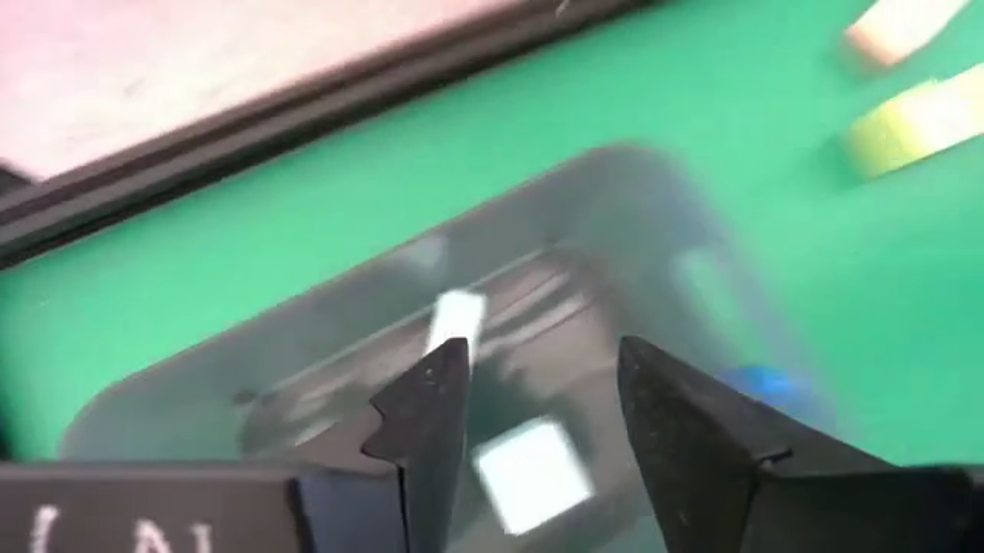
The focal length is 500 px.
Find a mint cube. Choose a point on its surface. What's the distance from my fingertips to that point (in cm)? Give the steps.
Where the fingertips would meet: at (542, 368), depth ≈ 11.0 cm
Mint cube: at (531, 472), depth ≈ 17.6 cm
Ahead = object depth − fingertip depth = 17.6 − 11.0 = 6.6 cm
Right of the fingertips ≈ 0.2 cm
Down from the fingertips ≈ 4.9 cm
Total distance = √(ahead² + right² + down²) = √(6.6² + 0.2² + 4.9²) = 8.2 cm
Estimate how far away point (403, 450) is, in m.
0.062
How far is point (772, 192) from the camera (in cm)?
24.7
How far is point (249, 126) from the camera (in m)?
0.220
